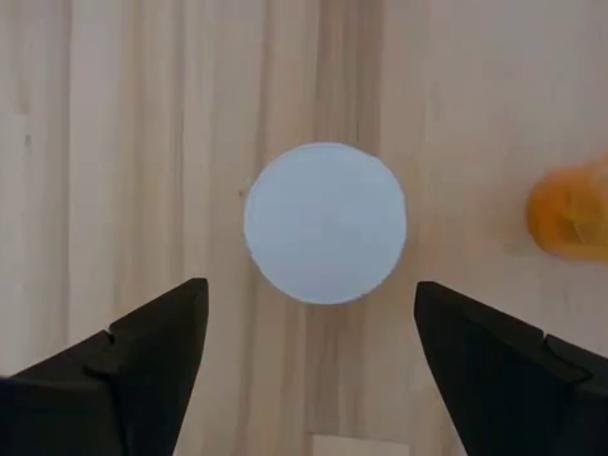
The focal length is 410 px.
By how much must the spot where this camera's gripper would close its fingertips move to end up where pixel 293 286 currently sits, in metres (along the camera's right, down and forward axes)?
(-0.008, -0.004, 0.003)

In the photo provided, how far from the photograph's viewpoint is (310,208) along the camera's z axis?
0.11m

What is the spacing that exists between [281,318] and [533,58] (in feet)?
0.49

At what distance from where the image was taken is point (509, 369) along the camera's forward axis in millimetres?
72

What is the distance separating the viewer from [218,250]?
0.18m

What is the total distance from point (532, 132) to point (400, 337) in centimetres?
10.0

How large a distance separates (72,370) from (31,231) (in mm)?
158

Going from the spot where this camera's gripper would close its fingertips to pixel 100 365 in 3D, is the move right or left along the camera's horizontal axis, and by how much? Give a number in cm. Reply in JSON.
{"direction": "left", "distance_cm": 3.6}

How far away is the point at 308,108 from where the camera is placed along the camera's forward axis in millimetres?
177

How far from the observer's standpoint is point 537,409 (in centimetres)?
6.6

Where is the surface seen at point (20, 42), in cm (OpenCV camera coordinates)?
(-13.4, -8.8, 18.7)

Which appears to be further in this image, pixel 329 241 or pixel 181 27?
pixel 181 27

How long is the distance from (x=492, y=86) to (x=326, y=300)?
12.2 cm

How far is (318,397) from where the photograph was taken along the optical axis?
0.18 metres

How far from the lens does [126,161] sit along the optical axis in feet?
0.60

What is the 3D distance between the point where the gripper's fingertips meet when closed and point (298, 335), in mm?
72

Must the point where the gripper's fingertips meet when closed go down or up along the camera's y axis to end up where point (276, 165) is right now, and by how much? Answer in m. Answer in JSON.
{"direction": "up", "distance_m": 0.038}

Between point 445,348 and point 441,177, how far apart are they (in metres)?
0.10

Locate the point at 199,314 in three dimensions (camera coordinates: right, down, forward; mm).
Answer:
(-25, 21, 97)

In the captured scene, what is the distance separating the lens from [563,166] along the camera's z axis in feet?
0.56

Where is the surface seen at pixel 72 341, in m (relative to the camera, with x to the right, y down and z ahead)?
(-0.107, 0.052, 0.182)

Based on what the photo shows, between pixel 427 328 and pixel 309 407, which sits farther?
pixel 309 407

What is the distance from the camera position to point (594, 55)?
17.1cm

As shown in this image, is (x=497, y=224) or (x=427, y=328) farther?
(x=497, y=224)
